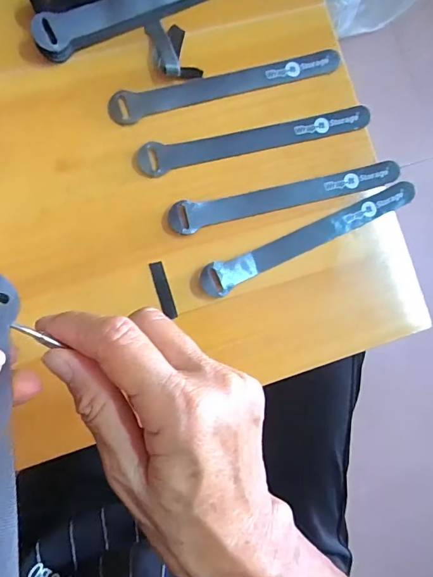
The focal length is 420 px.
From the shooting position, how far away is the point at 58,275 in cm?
32.9

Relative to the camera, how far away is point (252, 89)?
36.0cm

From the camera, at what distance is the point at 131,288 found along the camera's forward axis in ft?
1.09

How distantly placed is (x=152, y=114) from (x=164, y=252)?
11.4cm

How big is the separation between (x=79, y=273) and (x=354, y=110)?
267mm

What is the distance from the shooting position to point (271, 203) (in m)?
0.35

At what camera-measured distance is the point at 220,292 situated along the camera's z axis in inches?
13.04

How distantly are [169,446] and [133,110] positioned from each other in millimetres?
280

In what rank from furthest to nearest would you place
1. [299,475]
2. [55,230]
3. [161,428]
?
1. [299,475]
2. [55,230]
3. [161,428]

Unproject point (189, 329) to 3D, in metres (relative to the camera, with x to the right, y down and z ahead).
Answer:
(-0.021, 0.032, 0.335)

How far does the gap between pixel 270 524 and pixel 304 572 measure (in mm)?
36

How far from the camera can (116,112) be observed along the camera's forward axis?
0.34 meters

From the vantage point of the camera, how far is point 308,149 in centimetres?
36.2

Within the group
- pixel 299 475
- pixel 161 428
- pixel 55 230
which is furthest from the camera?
pixel 299 475

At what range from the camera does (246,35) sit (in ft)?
1.19

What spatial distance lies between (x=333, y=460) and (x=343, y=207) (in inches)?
9.12

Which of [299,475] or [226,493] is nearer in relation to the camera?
[226,493]

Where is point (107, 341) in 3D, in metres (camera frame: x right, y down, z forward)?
(-0.042, 0.021, 0.163)

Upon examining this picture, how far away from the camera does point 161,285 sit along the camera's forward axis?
1.100 ft

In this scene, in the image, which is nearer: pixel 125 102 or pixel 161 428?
pixel 161 428

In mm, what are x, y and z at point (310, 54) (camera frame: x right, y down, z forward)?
(81, -203, 365)

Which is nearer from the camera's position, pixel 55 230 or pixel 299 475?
pixel 55 230

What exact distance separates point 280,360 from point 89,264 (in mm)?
171
